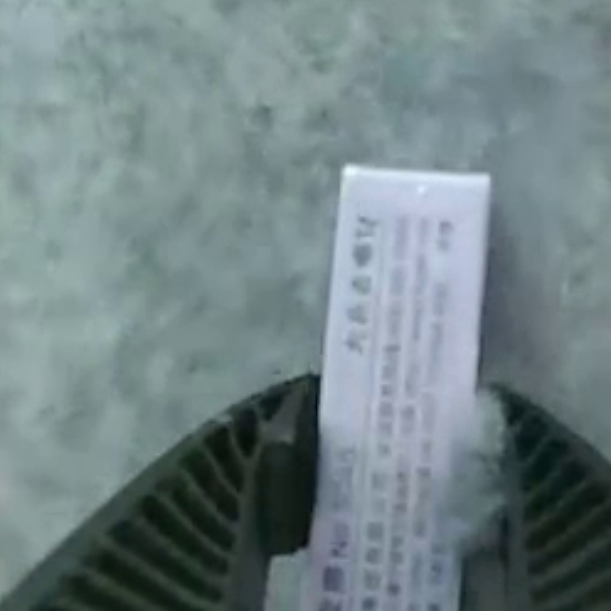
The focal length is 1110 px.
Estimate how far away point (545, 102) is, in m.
0.14
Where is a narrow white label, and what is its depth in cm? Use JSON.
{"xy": [392, 471], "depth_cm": 12.3}
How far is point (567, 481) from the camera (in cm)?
11.4
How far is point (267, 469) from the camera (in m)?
0.12
